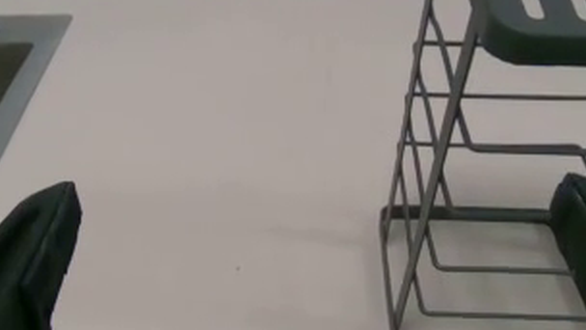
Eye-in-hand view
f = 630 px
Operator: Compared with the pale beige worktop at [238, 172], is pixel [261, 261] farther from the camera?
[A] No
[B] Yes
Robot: [A] No
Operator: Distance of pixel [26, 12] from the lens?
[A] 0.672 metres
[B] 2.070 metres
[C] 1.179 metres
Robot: [A] 0.672 metres
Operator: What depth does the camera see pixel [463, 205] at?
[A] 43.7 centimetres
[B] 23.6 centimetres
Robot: [A] 43.7 centimetres
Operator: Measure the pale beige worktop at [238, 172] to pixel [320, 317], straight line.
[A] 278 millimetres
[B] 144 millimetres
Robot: [B] 144 millimetres
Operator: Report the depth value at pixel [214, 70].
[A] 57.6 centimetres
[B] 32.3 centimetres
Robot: [A] 57.6 centimetres
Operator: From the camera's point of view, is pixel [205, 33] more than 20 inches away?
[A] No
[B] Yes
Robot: [B] Yes
